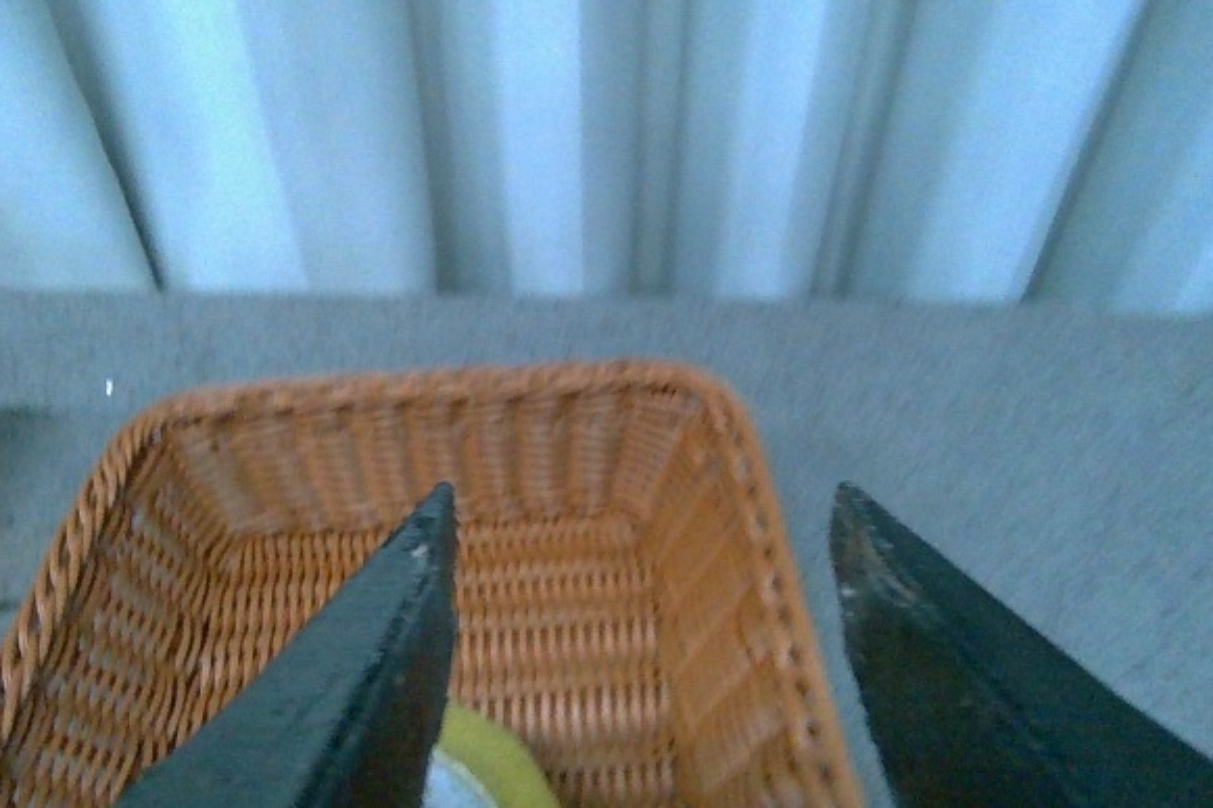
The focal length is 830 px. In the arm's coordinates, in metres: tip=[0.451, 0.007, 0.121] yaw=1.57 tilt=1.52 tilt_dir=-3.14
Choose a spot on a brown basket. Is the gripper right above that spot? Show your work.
Brown basket: at (581, 454)
Spot straight below the gripper: below the picture
Error right in the picture ≈ -0.008 m
Error up in the picture ≈ 0.187 m
Picture right, in the arm's axes = (cos(yaw), sin(yaw)) = (cos(1.57), sin(1.57)) = (0.001, 1.000)
Picture up, in the arm's axes = (-sin(yaw), cos(yaw)) = (-1.000, 0.001)
Move = error right · picture right + error up · picture up = -0.008 · (0.001, 1.000) + 0.187 · (-1.000, 0.001) = (-0.187, -0.008) m
Target = tip + move = (0.451, 0.007) + (-0.187, -0.008) = (0.264, -0.001) m
Distance to move = √((-0.187)² + (-0.008)²) = 0.187 m
Lined up (within 0.02 m)? 0.187 ≥ 0.02, so no
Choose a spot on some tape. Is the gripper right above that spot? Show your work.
Tape: at (487, 769)
Spot straight below the gripper: below the picture
Error right in the picture ≈ -0.034 m
Error up in the picture ≈ 0.047 m
Picture right, in the arm's axes = (cos(yaw), sin(yaw)) = (cos(1.57), sin(1.57)) = (0.001, 1.000)
Picture up, in the arm's axes = (-sin(yaw), cos(yaw)) = (-1.000, 0.001)
Move = error right · picture right + error up · picture up = -0.034 · (0.001, 1.000) + 0.047 · (-1.000, 0.001) = (-0.047, -0.034) m
Target = tip + move = (0.451, 0.007) + (-0.047, -0.034) = (0.404, -0.027) m
Distance to move = √((-0.047)² + (-0.034)²) = 0.058 m
Lined up (within 0.02 m)? 0.058 ≥ 0.02, so no
